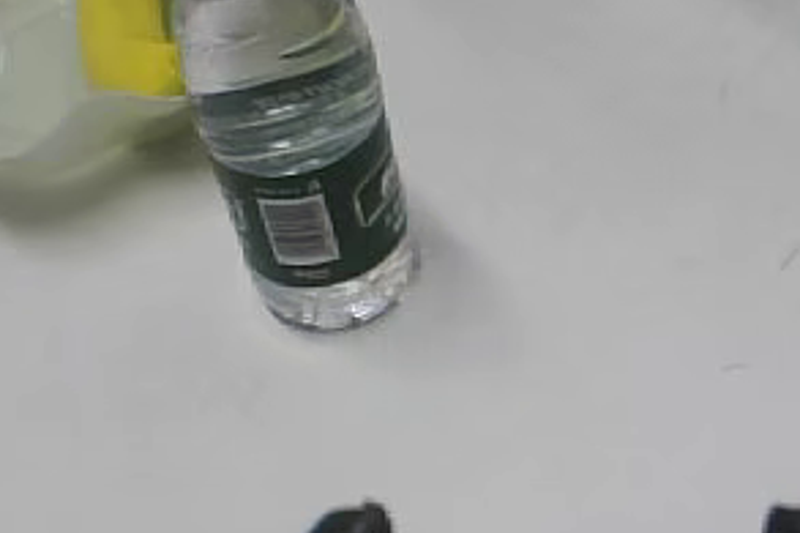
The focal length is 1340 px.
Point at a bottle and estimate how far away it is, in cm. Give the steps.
Location: (282, 80)
Opposite edges: (192, 98), (373, 53)
Size in the image = sqrt((373 - 192)**2 + (98 - 53)**2) = 187 px
Physical size ~ 5.5 cm
Depth = focal length * physical size / size in the image = 1340 * 5.5 / 187 = 39.4 cm
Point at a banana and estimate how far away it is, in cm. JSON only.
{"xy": [124, 39], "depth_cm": 52.5}
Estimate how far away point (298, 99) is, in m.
0.394
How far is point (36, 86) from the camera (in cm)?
57.6
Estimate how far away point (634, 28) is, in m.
0.567
